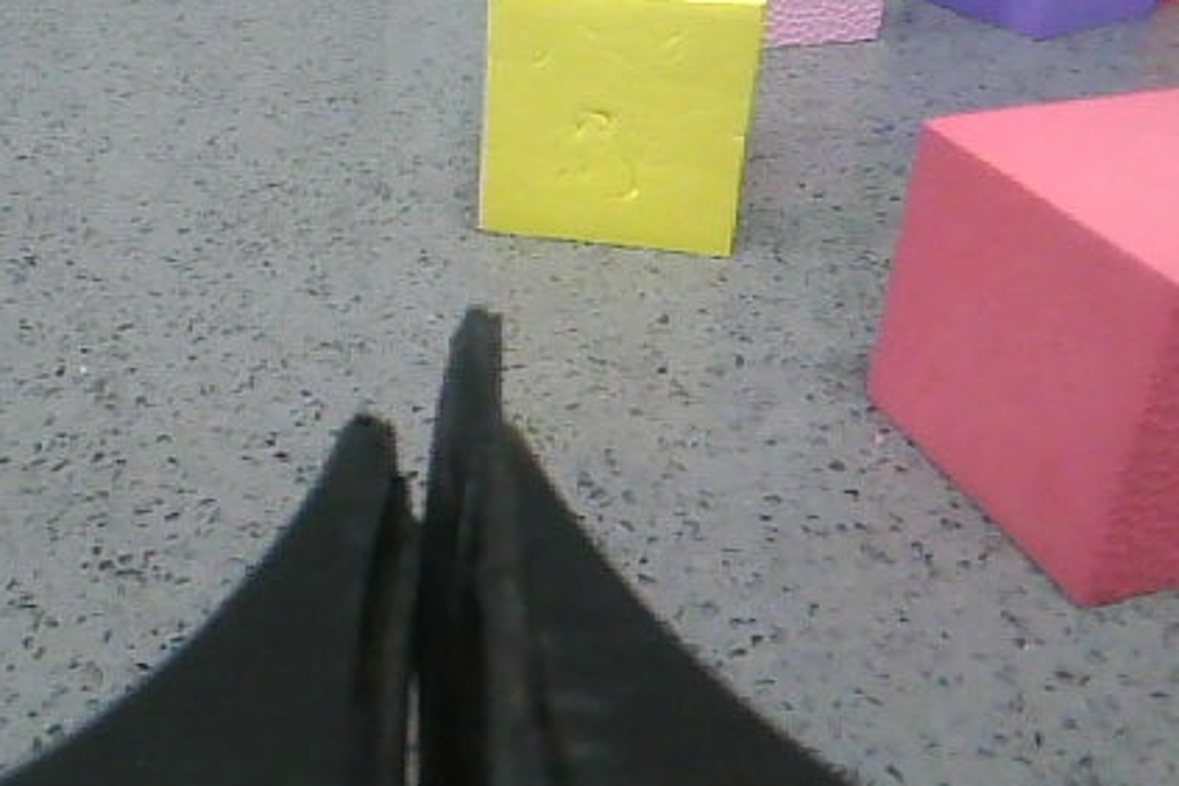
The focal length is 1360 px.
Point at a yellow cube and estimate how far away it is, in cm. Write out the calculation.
Pixel: (625, 26)
Edge pixels: (489, 67), (752, 95)
Span in pixels = √((752 - 489)² + (95 - 67)²) = 264 px
Actual span ≈ 5.8 cm
Distance = focal length · actual span / span in pixels = 1360 · 5.8 / 264 = 29.9 cm
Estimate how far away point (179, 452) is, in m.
0.248
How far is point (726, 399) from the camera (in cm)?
26.7
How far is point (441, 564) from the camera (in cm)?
10.9
